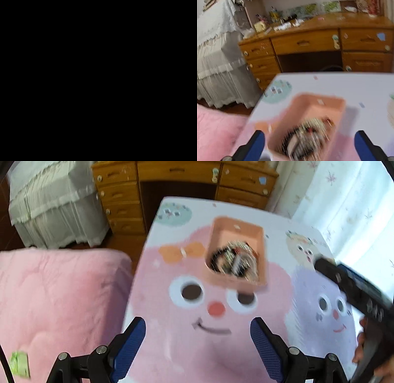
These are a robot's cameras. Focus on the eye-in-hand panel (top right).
**distance from camera to the tray @ [320, 102]?**
33.8 cm

**distance from camera to pixel [369, 118]?**
28.2 cm

**distance from camera to pixel [334, 89]?**
39.8 cm

**distance from camera to pixel [213, 43]?**
114.4 cm

**distance from camera to pixel [271, 107]?**
41.5 cm

